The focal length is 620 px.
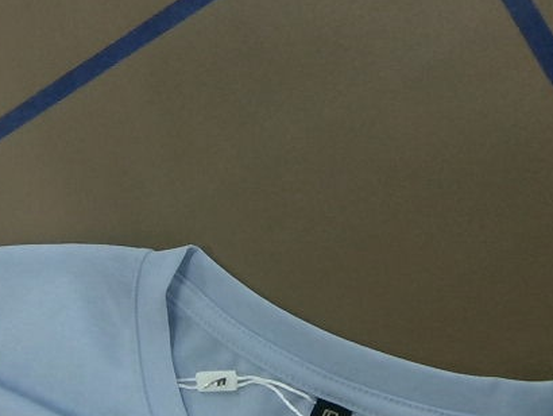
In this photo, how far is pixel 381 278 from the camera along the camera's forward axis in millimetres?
248

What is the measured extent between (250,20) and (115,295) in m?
0.135

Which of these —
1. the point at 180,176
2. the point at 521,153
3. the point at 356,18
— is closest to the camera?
the point at 521,153

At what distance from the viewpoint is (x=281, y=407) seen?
25.9 centimetres

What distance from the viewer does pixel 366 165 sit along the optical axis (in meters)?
0.252

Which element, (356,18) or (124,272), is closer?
(356,18)

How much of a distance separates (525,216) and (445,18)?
85 mm

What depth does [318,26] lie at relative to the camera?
0.261m

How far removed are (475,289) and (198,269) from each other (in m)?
0.116

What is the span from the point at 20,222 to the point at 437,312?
196 millimetres

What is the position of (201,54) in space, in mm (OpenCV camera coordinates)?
(-33, -68, 278)

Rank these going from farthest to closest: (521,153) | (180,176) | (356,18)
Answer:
(180,176), (356,18), (521,153)

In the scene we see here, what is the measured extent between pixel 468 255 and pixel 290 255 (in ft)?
0.237

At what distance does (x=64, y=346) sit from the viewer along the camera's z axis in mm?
293

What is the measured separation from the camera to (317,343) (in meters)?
0.255

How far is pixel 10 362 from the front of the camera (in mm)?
301

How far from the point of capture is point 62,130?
0.980ft

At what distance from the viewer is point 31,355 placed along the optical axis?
0.298m

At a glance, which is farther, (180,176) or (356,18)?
(180,176)

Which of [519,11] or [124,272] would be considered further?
[124,272]

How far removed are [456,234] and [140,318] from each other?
0.463 ft

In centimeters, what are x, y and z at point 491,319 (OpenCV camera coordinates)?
(8.2, 4.3, 23.4)

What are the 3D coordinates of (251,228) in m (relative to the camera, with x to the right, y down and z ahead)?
(-0.010, 0.009, 0.267)
